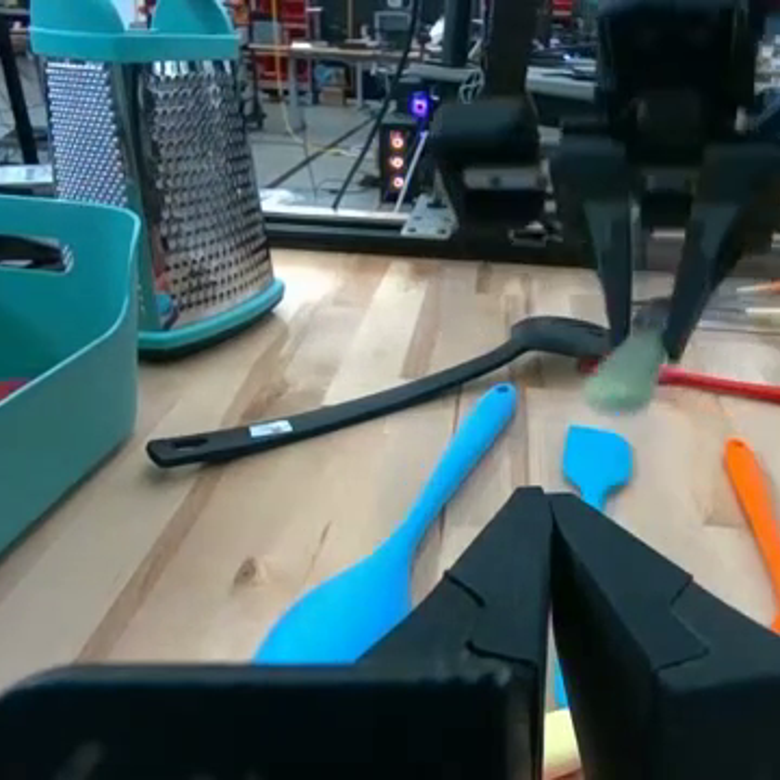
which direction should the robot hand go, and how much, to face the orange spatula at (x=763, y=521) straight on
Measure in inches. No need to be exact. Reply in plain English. Slide 5 in to the right and 5 in down.
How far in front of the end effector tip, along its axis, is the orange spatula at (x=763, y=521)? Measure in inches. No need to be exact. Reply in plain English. 9 in or so.
